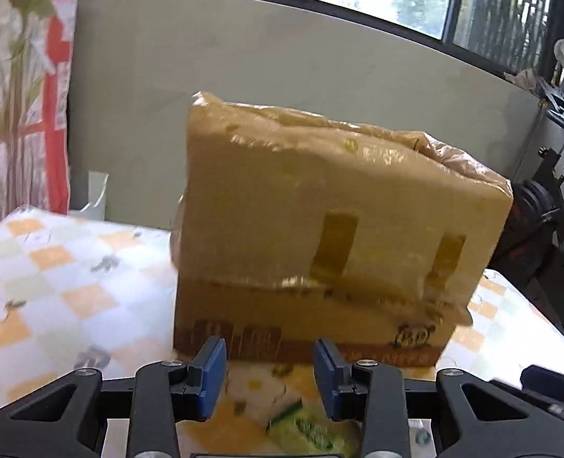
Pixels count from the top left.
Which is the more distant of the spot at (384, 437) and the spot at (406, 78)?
spot at (406, 78)
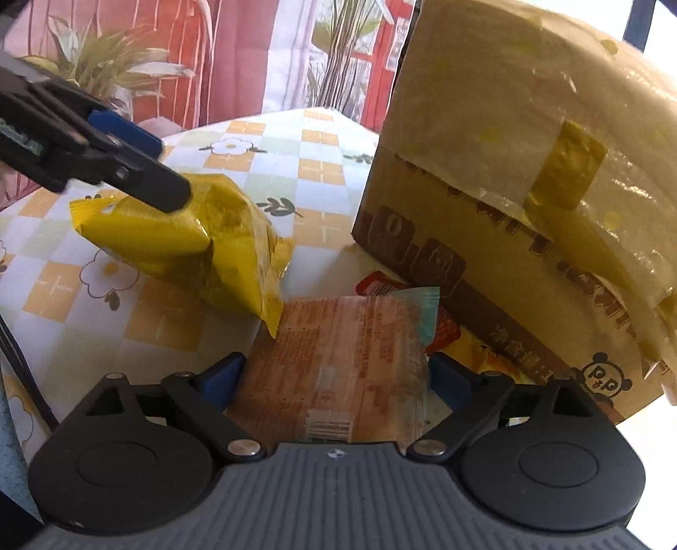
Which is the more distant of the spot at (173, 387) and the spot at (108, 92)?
spot at (108, 92)
